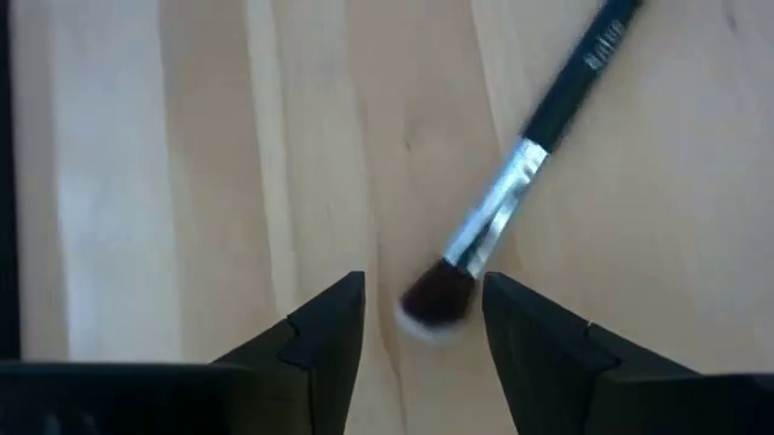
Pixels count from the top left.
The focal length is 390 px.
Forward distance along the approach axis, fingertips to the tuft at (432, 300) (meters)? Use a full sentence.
Moving straight along its axis, the tool tip reaches the level of the tuft at (432, 300) after 0.022 m.
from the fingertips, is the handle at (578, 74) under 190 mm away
yep
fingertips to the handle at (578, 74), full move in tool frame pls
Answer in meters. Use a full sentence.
The hand-frame displacement from the fingertips to the handle at (578, 74) is 0.051 m right, 0.057 m up and 0.039 m forward.
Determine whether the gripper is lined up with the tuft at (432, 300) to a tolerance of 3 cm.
yep
